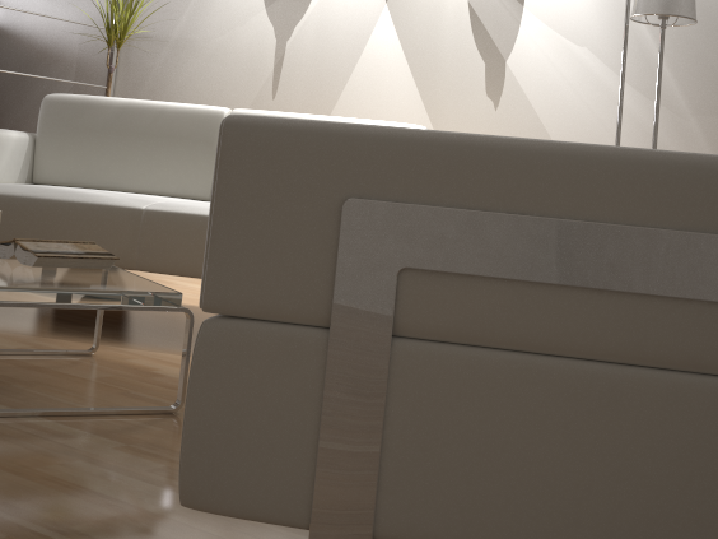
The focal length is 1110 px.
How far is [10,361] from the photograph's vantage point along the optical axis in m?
2.86

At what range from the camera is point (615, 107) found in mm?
4106

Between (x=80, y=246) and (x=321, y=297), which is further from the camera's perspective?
(x=80, y=246)

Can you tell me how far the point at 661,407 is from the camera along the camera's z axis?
106 cm

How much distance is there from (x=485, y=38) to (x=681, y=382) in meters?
3.54

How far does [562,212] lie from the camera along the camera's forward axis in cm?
106

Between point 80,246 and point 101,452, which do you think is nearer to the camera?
point 101,452

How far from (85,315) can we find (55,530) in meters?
2.16

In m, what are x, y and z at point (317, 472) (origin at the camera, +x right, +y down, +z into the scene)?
(-0.04, 0.19, 1.12)

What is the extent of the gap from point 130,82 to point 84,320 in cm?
235

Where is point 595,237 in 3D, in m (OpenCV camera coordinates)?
(0.22, -0.03, 1.05)

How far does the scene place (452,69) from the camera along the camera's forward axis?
453 centimetres

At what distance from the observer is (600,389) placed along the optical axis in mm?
1066

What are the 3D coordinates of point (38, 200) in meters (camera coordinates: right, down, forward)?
(-0.98, -0.21, 3.47)

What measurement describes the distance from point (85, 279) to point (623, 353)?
1.66 meters

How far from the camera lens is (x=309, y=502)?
113cm

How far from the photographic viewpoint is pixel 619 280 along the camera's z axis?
3.45 ft

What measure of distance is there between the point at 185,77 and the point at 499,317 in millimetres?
4591

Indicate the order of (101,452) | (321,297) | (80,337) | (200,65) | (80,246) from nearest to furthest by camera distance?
(321,297), (101,452), (80,246), (80,337), (200,65)

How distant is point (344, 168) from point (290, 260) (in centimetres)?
10

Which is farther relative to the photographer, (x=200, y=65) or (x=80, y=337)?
(x=200, y=65)

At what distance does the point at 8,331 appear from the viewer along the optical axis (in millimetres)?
3290

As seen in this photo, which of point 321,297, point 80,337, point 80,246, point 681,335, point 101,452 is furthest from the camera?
point 80,337
